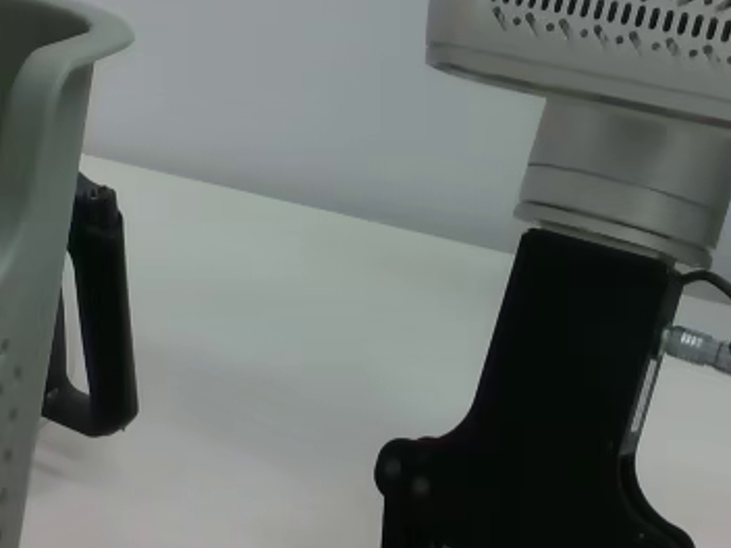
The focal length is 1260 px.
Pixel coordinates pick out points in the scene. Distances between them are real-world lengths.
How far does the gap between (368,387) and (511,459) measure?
27.5 cm

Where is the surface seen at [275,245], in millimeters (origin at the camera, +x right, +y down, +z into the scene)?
(-54, -17, 758)

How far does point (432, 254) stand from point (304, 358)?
212mm

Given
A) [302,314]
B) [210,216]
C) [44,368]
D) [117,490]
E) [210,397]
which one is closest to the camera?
[44,368]

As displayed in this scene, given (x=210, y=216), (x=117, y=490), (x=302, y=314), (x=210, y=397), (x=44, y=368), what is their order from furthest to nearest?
(x=210, y=216) → (x=302, y=314) → (x=210, y=397) → (x=117, y=490) → (x=44, y=368)

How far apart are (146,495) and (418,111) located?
0.434 meters

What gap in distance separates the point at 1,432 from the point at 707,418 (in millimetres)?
446

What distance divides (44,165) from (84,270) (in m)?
0.207

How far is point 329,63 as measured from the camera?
0.837m

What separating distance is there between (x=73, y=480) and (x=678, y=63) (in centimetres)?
28.1

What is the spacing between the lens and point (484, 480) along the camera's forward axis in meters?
0.325

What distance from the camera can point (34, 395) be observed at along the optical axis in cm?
28.8

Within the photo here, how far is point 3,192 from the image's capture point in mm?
231

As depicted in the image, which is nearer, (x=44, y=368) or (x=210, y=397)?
(x=44, y=368)

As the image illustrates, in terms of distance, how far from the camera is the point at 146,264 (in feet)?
2.260

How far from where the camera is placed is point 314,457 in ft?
1.706

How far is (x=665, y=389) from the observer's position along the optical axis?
666 millimetres

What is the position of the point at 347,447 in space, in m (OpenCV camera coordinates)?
(-0.008, 0.072, 0.534)

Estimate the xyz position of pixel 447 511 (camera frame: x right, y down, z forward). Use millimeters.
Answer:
(21, 60, 329)

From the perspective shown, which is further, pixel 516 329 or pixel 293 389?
pixel 293 389

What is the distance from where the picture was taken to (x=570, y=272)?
314mm

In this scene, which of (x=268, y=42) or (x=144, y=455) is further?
(x=268, y=42)

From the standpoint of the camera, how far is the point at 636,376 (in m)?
0.310
